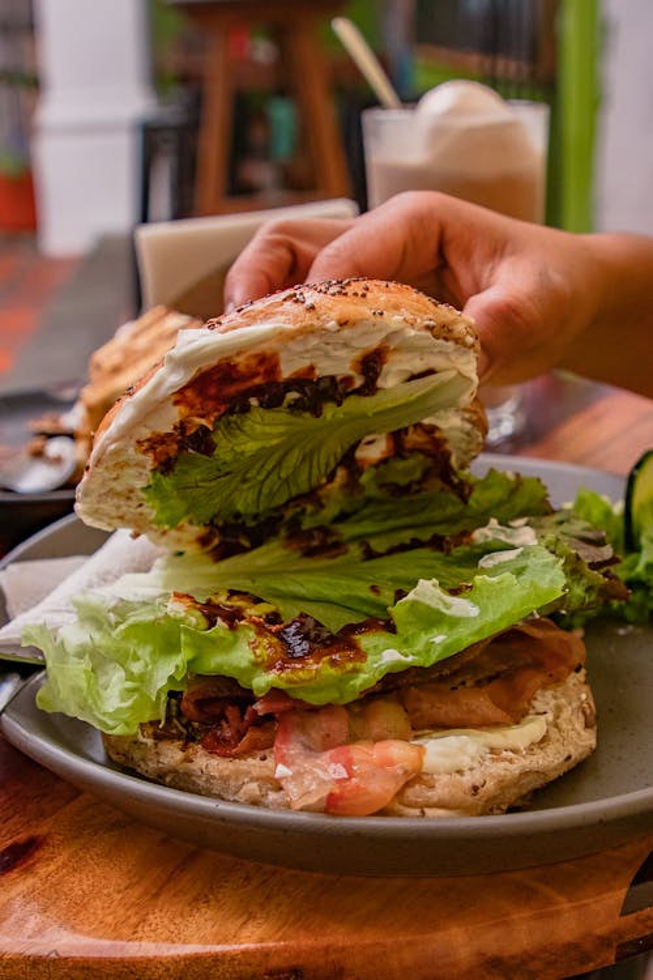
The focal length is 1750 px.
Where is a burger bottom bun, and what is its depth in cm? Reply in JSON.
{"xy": [417, 796], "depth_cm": 37.9}
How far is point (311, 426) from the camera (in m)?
0.43
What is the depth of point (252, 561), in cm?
45.3
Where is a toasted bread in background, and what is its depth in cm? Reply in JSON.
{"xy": [127, 361], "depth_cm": 63.4}
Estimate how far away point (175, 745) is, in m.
0.40
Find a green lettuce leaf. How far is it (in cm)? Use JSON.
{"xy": [184, 643], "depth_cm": 40.1}
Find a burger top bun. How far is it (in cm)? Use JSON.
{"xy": [284, 388], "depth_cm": 41.5}
